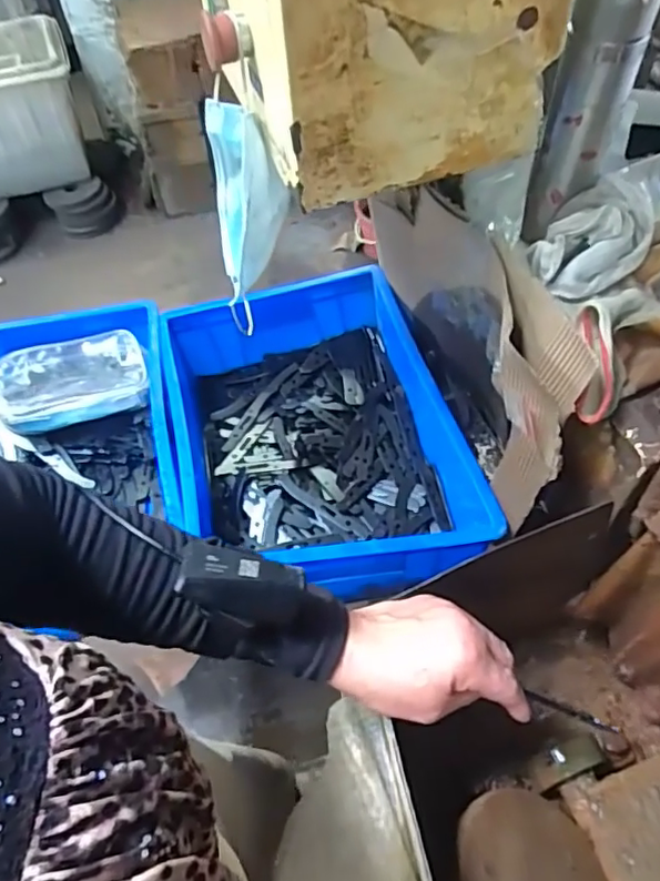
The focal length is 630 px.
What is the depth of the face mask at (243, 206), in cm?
56.7
